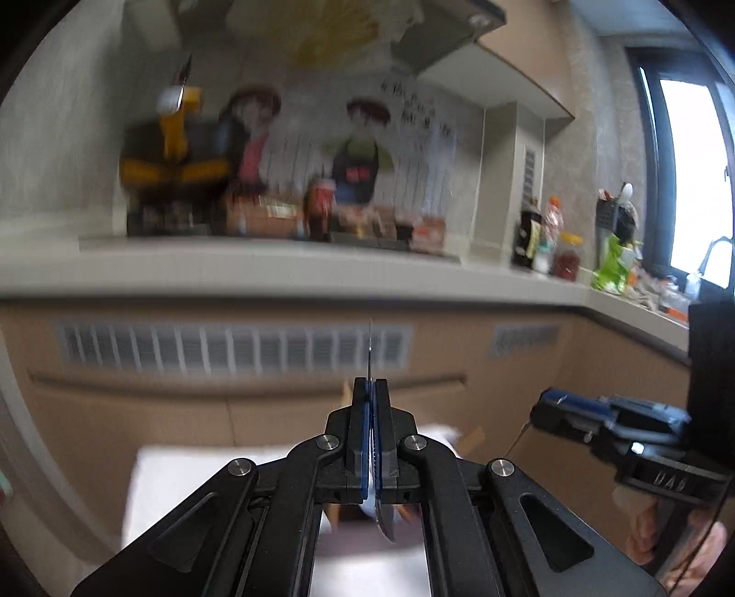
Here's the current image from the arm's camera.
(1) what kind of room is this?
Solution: a kitchen
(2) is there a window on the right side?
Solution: yes, there is
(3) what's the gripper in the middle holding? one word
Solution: knife
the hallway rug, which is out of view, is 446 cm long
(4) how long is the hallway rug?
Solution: 446 cm
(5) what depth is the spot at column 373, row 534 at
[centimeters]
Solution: about 22.7 centimeters
